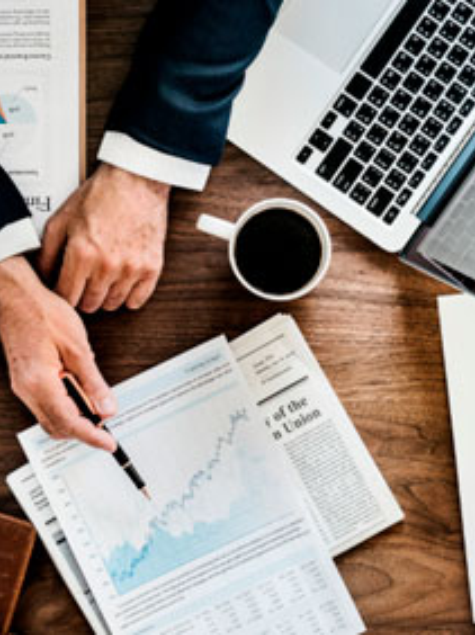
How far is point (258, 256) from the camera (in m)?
1.207
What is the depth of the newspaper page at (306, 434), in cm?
127.0
